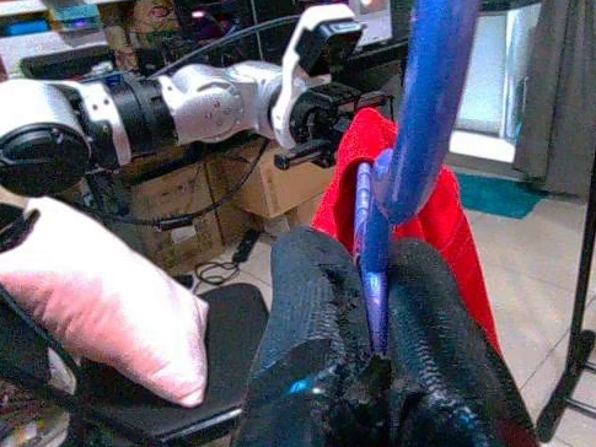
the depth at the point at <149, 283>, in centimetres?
It's about 86.0 cm away.
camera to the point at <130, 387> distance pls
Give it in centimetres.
I'd say 87.8 cm.
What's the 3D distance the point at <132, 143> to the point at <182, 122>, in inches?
They're about 1.7 in apart.
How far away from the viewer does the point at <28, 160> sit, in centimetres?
The point at <28, 160> sits about 34.6 cm away.
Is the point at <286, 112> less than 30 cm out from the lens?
No.
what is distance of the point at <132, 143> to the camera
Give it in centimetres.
It's about 39.9 cm away.
